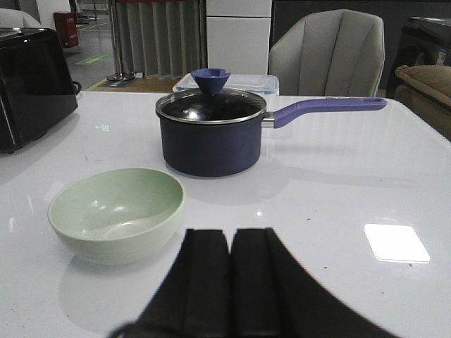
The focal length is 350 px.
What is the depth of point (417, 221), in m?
0.43
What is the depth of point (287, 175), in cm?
53.0
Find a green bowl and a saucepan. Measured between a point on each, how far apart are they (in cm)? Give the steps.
Green bowl: pixel (116, 213), depth ≈ 44.7 cm
Saucepan: pixel (211, 130), depth ≈ 48.2 cm
Difference in the image plane ≈ 16.3 cm
Depth difference = 48.2 - 44.7 = 3.5 cm
Straight-line distance = √(difference in the image plane² + depth difference²) = √(16.3² + 3.5²) = 16.7 cm
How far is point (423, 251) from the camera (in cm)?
38.0
